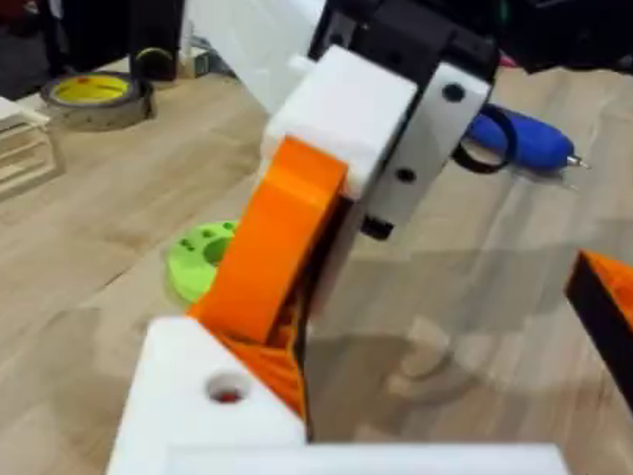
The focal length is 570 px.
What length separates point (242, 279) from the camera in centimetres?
13.9

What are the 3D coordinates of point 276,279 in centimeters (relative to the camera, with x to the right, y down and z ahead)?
(-1.0, 1.0, 13.8)

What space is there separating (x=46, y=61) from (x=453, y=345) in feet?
9.43

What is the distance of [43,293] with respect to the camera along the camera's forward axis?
15.98 inches

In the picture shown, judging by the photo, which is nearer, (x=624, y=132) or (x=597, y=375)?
(x=597, y=375)

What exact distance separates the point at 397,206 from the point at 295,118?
79 millimetres

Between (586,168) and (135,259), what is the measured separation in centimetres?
46.7

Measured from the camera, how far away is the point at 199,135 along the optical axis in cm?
61.3

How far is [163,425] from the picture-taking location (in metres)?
0.10

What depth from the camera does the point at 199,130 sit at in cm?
62.3

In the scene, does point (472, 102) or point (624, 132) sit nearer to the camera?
point (472, 102)

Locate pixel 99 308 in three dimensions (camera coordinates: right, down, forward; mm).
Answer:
(-153, 50, 398)

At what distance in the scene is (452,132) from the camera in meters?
0.20

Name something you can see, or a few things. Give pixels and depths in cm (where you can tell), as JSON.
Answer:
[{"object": "screwdriver", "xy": [522, 135]}, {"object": "wedge", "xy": [281, 242], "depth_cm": 13.7}]

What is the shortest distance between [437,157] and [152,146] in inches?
17.37

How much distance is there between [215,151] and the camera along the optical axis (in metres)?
0.59

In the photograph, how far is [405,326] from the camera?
40.3 centimetres

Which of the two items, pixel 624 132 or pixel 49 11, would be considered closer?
pixel 624 132
